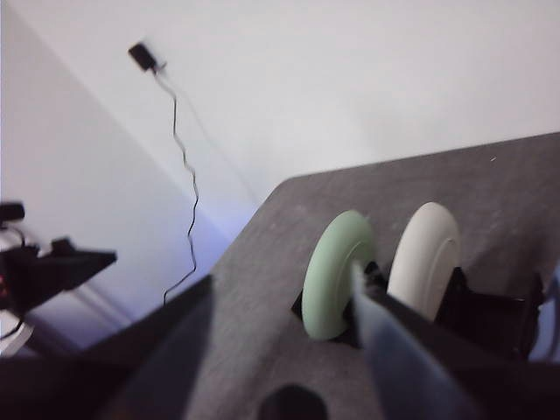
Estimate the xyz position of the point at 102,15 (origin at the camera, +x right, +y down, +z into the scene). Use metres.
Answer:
(-0.517, -0.544, 1.113)

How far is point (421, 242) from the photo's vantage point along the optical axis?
42.1cm

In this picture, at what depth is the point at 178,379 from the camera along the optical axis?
0.098 m

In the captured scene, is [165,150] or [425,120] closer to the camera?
[425,120]

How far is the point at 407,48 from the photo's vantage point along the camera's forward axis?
0.738 m

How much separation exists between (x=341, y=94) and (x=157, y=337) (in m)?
0.867

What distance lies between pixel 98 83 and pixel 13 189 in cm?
45.1

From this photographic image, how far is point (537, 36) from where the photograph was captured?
0.614m

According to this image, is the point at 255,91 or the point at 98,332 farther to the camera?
the point at 98,332

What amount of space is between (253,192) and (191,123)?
0.308m

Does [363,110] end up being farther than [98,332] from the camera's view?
No

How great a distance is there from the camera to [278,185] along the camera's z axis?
122.9 centimetres

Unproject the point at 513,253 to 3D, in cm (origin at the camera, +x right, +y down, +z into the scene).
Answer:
(32.4, 6.4, 56.9)

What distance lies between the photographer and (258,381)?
66.7cm

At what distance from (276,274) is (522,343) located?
50.8cm

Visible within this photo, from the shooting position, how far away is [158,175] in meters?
1.548

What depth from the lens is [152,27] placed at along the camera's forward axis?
3.443ft

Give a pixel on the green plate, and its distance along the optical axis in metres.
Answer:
(337, 276), 0.521 metres
